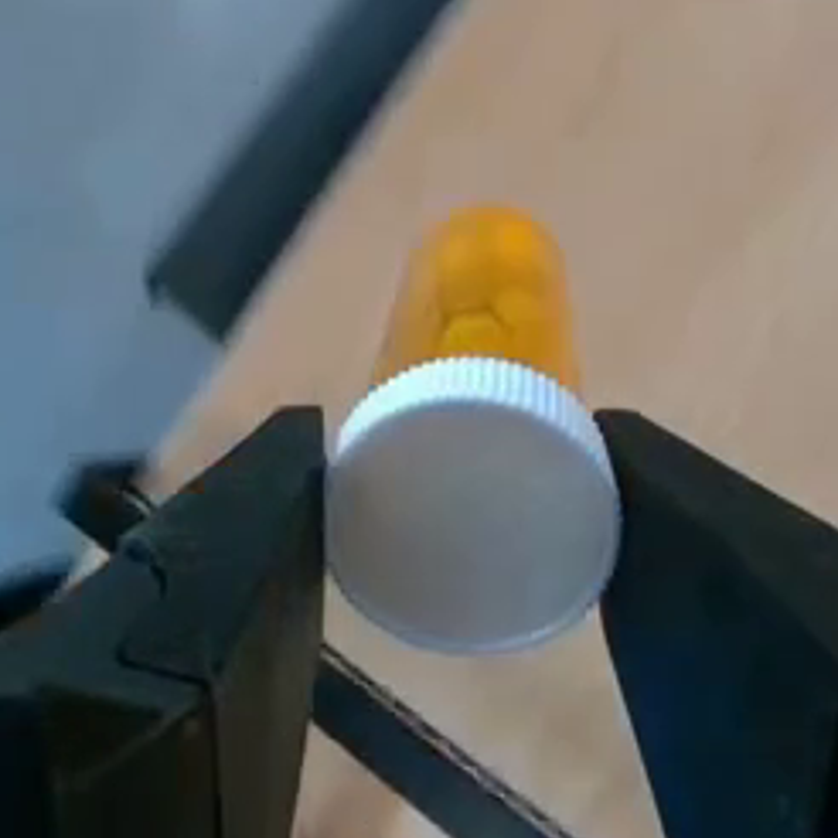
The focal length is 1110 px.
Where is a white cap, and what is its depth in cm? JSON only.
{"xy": [471, 505], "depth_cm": 9.2}
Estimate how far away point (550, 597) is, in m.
0.09
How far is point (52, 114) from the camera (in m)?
1.41
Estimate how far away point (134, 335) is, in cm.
134.5
